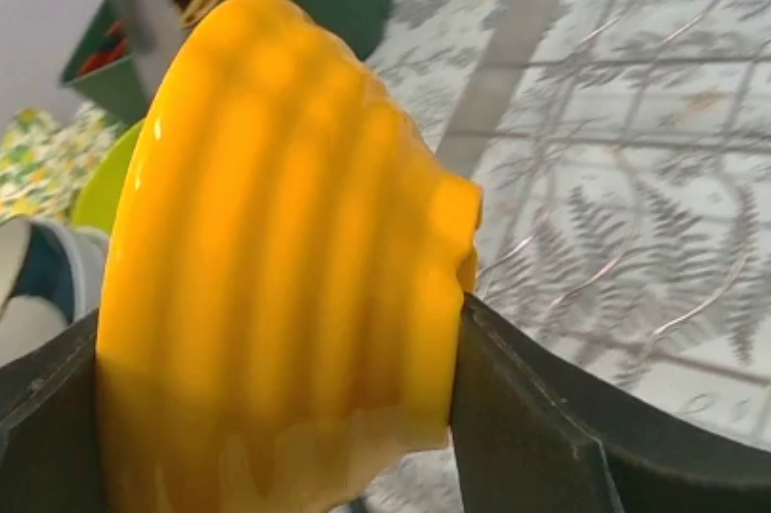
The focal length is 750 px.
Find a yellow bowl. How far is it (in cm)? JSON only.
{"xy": [289, 273], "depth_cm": 11.6}
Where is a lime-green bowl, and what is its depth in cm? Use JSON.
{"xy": [94, 210], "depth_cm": 50.5}
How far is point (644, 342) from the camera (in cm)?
29.3
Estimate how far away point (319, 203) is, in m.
0.122
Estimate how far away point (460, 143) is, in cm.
41.7
